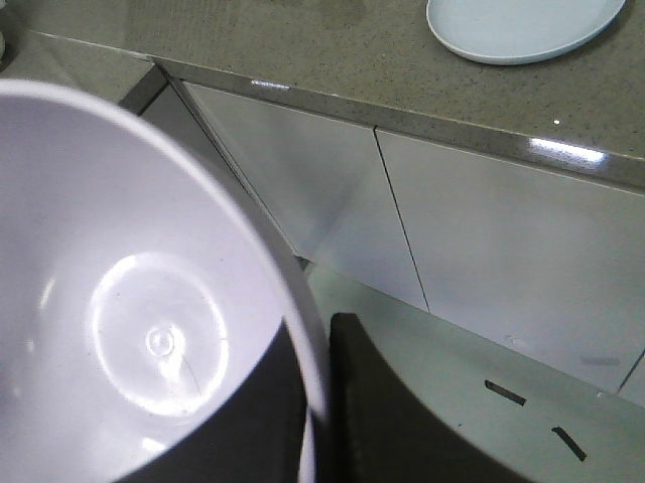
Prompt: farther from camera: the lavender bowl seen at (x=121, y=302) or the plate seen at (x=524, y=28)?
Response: the plate

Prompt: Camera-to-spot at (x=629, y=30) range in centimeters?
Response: 56.3 centimeters

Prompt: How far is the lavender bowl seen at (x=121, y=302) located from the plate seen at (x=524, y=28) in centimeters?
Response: 60.0 centimeters

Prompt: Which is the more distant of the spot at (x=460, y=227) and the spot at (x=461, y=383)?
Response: the spot at (x=461, y=383)

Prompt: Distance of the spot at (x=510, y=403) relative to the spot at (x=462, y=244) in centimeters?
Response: 58.4 centimeters

